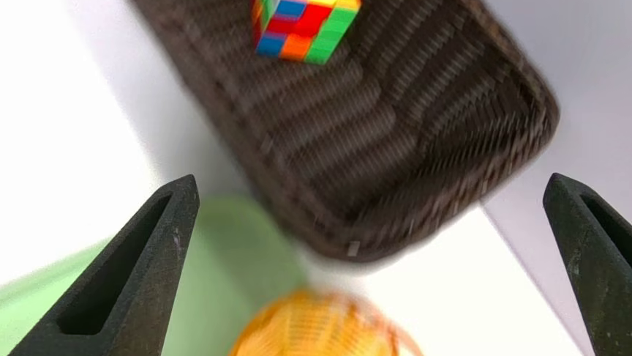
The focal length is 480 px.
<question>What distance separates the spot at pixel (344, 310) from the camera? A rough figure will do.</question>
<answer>24 cm.</answer>
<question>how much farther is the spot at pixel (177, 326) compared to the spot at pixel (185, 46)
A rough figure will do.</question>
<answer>Roughly 3 cm.</answer>
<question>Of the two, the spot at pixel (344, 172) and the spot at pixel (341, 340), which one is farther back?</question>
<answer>the spot at pixel (344, 172)</answer>
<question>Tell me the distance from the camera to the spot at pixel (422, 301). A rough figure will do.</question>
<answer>It's roughly 32 cm from the lens.</answer>
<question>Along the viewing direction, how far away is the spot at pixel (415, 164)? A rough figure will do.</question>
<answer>Depth: 36 cm.</answer>
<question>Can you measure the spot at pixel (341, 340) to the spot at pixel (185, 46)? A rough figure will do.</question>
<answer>The distance is about 17 cm.</answer>
